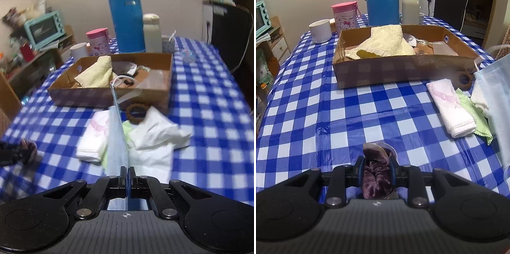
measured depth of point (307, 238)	3.4 centimetres
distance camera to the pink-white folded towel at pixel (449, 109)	23.1 centimetres
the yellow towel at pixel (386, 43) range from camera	29.6 centimetres
